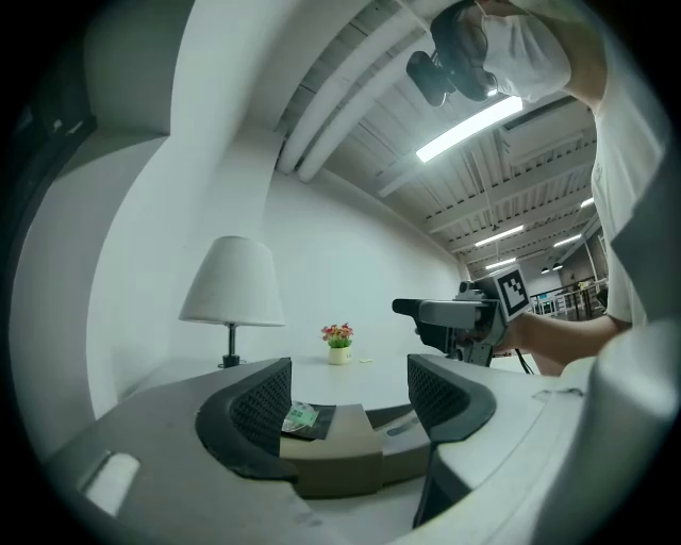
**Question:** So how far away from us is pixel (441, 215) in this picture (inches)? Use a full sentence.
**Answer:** Pixel (441, 215) sits 113.7 in from the camera.

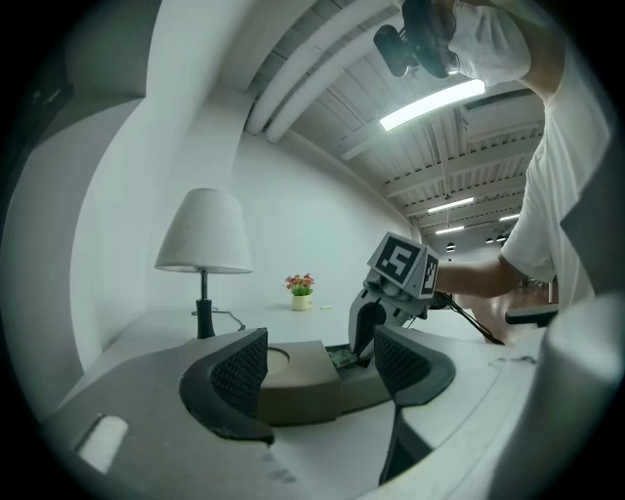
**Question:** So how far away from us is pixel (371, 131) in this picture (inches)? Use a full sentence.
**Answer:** Pixel (371, 131) sits 67.2 in from the camera.

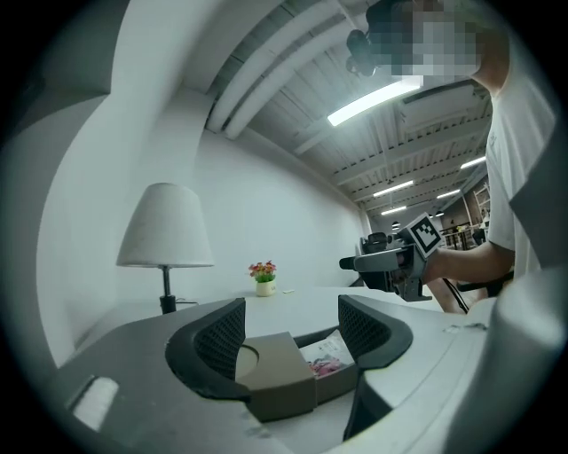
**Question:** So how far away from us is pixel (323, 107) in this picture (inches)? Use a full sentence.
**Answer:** Pixel (323, 107) sits 62.2 in from the camera.

